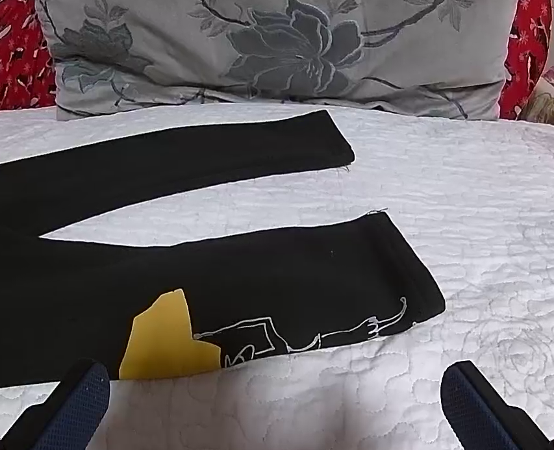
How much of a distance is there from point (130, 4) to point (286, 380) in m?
0.434

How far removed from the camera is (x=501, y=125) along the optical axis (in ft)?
1.546

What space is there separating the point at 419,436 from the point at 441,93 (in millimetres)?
416

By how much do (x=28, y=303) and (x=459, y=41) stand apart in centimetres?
49.8

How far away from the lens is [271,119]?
0.445 m

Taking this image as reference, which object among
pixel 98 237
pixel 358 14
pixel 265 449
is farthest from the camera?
pixel 358 14

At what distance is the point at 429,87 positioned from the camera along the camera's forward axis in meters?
0.457

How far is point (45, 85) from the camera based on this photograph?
0.574 meters

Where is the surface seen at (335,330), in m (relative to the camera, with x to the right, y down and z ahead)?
(0.035, 0.062, 0.232)

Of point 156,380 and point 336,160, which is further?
point 336,160

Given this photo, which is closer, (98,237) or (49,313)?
(49,313)

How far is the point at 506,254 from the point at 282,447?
0.225 meters

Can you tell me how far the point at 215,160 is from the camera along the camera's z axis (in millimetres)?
353

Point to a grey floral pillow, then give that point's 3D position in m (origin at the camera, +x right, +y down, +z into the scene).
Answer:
(282, 20), at (0.007, -0.232, 0.414)

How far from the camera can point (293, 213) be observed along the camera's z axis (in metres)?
0.317

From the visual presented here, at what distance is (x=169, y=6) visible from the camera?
16.03 inches

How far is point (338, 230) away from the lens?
291mm

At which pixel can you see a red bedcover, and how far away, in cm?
(528,15), 45.2 cm

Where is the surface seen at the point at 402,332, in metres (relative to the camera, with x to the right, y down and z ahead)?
(0.079, 0.066, 0.236)
